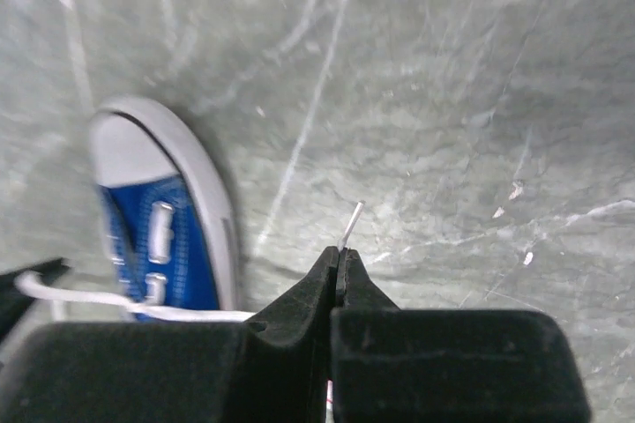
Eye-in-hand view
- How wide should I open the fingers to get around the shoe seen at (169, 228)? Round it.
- About 9 centimeters.
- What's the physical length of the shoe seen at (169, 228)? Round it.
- My estimate is 14 centimeters.
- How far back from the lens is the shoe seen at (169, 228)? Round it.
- 25 centimeters.
